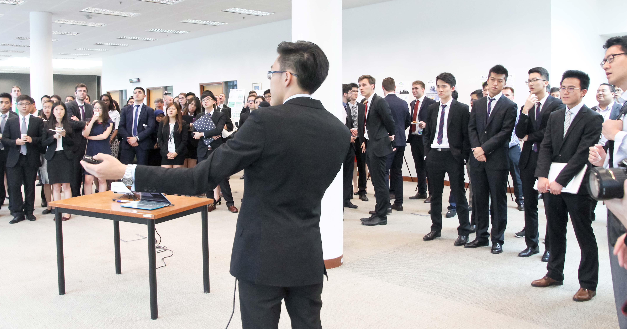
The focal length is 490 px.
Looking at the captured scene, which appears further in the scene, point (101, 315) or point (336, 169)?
point (101, 315)

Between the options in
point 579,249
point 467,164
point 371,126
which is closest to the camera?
point 579,249

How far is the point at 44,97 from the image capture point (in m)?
6.89

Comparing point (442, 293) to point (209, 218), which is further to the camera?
point (209, 218)

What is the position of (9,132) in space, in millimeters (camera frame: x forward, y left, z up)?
(5888, 3756, 400)

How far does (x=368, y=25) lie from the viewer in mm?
10765

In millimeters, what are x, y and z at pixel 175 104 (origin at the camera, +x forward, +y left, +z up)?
(6762, 1937, 835)

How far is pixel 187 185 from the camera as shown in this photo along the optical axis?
1601mm

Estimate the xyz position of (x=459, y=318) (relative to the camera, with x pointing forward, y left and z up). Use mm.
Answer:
(3133, -924, -976)

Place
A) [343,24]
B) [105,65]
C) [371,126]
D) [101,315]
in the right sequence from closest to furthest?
[101,315], [371,126], [343,24], [105,65]

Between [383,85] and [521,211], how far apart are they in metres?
2.54

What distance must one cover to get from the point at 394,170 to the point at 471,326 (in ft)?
14.0

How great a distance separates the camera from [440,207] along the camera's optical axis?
17.0ft

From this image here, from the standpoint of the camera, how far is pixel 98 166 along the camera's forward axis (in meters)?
1.60

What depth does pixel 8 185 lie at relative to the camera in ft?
20.1

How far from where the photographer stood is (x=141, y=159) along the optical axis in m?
7.09

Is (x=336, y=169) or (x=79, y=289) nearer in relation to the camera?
(x=336, y=169)

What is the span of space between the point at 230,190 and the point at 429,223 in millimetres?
2808

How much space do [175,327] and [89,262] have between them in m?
1.81

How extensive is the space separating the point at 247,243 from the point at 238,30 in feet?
42.4

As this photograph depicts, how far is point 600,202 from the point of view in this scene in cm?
764

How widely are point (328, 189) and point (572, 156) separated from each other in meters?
1.83

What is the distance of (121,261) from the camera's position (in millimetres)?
4362
